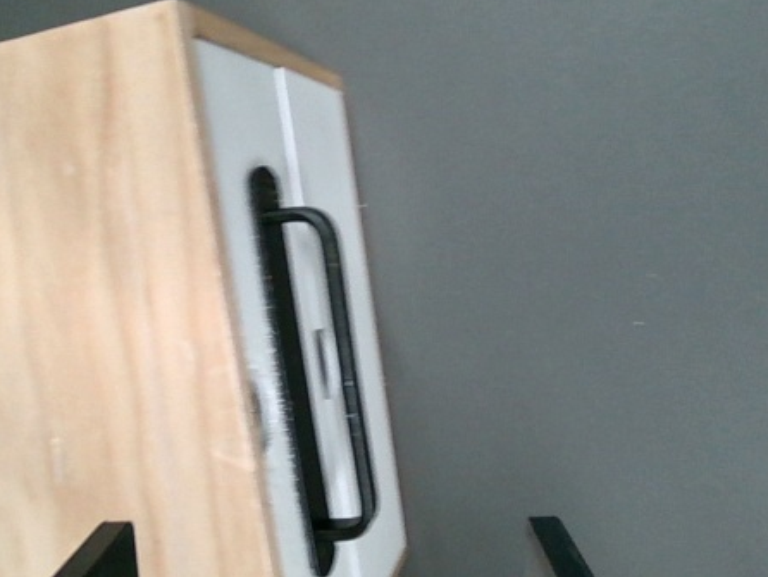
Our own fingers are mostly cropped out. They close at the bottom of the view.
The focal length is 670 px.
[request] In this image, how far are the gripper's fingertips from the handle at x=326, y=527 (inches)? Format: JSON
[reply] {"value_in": 7.0}
